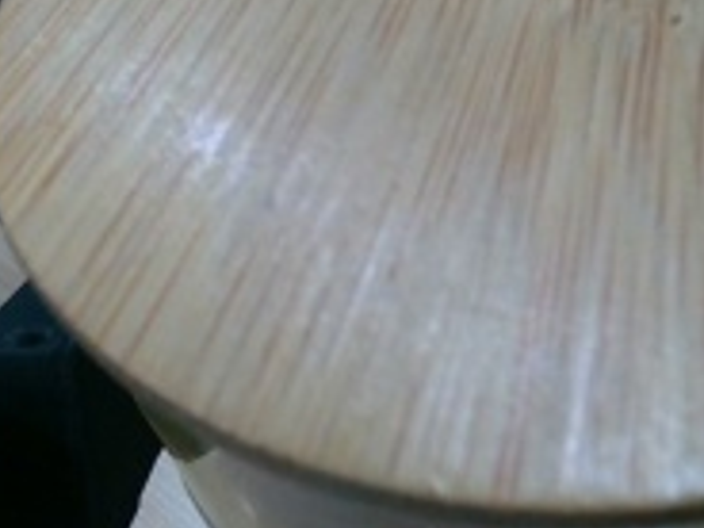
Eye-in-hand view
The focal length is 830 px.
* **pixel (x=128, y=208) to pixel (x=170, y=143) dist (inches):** 0.2
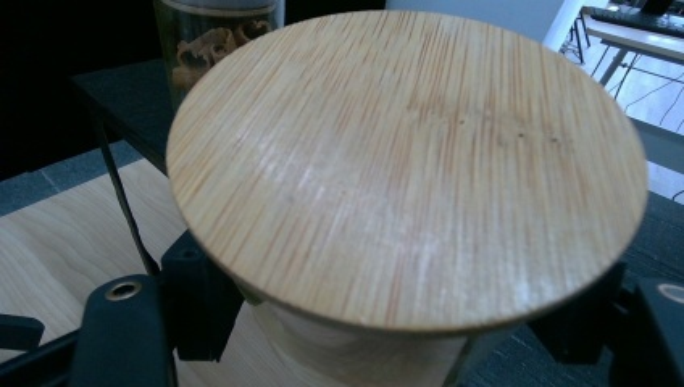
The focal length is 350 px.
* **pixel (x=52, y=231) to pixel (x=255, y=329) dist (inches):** 9.9
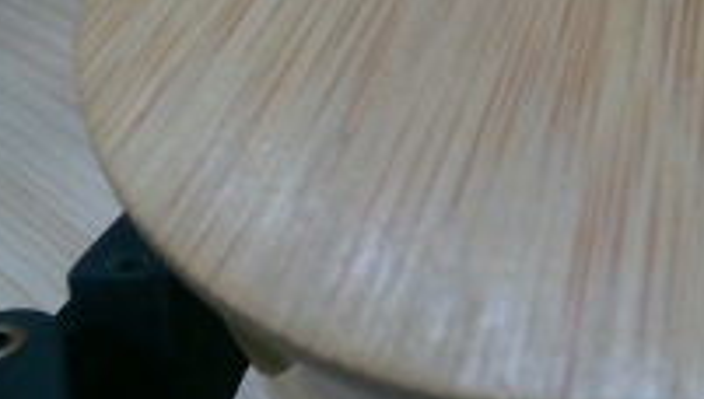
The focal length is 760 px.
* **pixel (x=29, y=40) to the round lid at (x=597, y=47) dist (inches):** 8.3
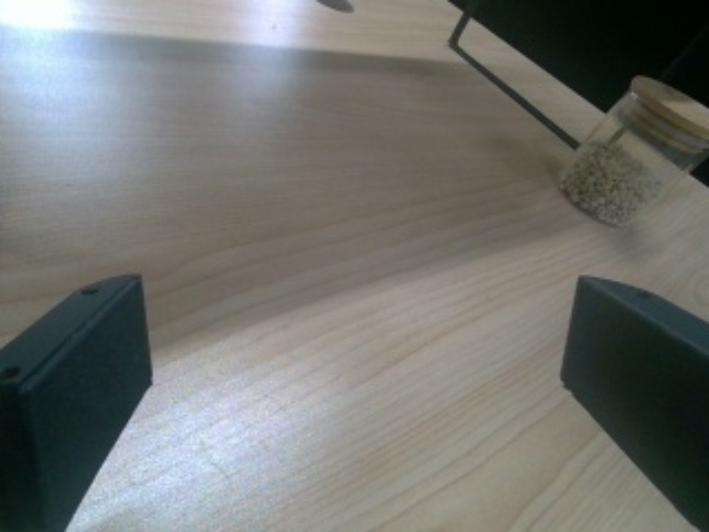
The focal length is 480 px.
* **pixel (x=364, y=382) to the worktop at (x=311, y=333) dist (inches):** 0.8
